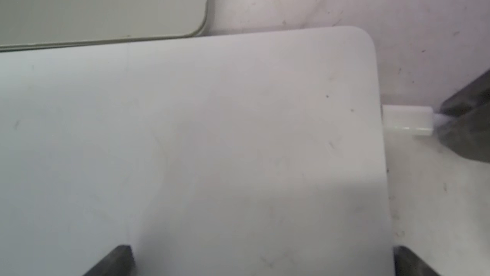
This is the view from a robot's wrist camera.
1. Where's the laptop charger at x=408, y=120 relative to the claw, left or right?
right
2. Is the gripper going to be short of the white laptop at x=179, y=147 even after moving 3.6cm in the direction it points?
No
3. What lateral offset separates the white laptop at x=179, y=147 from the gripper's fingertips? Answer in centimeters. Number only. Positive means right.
-3.2
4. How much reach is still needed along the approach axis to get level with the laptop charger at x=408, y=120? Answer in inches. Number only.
0.8
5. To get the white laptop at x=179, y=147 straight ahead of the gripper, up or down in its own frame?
up
